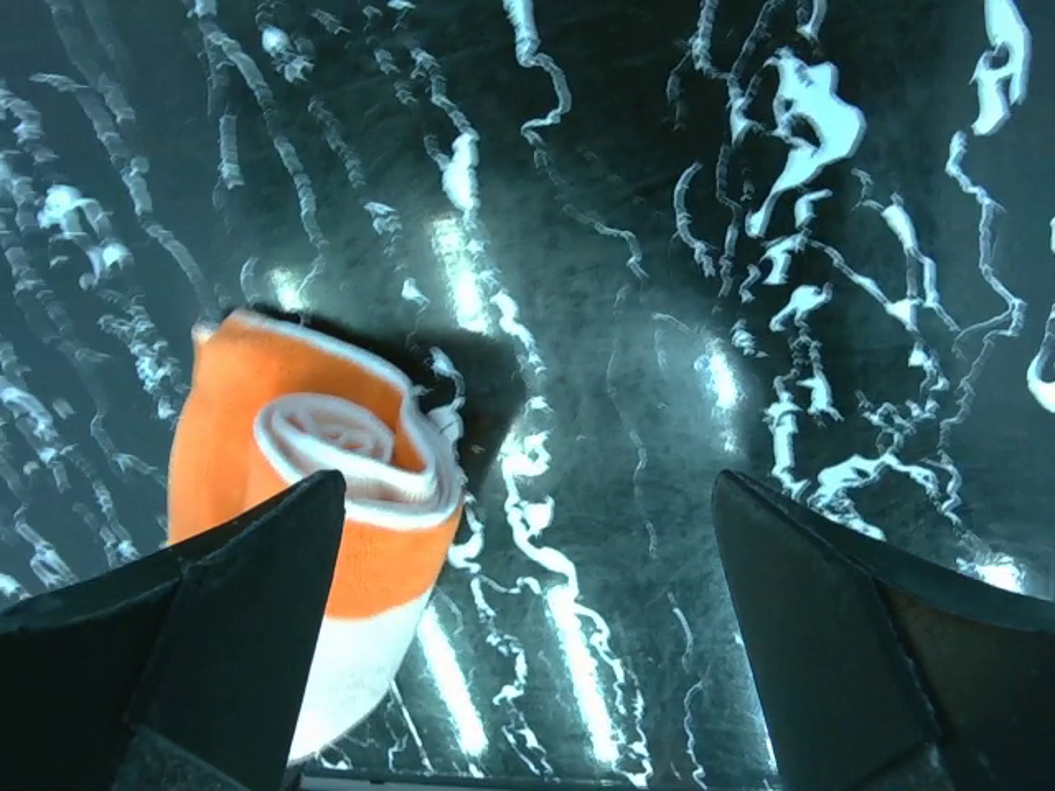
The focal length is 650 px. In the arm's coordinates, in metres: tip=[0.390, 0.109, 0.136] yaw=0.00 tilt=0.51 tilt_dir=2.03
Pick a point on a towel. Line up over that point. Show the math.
Towel: pixel (290, 402)
Going straight down, the gripper lands at: (603, 328)
Gap right in the image ≈ -0.118 m
Gap up in the image ≈ -0.025 m
Image right, in the arm's axes = (cos(yaw), sin(yaw)) = (cos(0.00), sin(0.00)) = (1.000, 0.000)
Image up, in the arm's axes = (-sin(yaw), cos(yaw)) = (0.000, 1.000)
Move = gap right × image right + gap up × image up = -0.118 × (1.000, 0.000) + (-0.025) × (0.000, 1.000) = (-0.118, -0.025) m
New position = tip + move = (0.390, 0.109) + (-0.118, -0.025) = (0.272, 0.084) m
Length of the move = √((-0.118)² + (-0.025)²) = 0.121 m
Lined up to begin with (within 0.02 m)? 0.121 ≥ 0.02, so no
